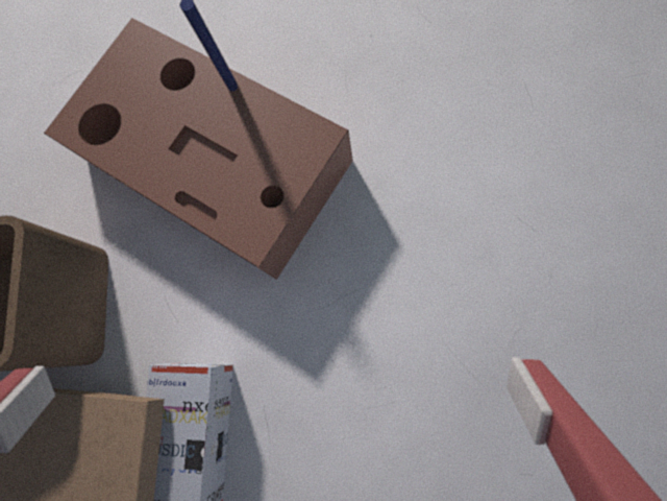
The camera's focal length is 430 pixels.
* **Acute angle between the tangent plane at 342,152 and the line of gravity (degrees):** 0
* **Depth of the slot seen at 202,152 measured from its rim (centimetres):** 0.4
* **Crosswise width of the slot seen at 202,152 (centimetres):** 1.6
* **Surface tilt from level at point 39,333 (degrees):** 90
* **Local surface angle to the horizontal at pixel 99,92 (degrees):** 0
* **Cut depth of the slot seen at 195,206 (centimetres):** 0.4
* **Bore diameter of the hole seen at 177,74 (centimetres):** 2.1
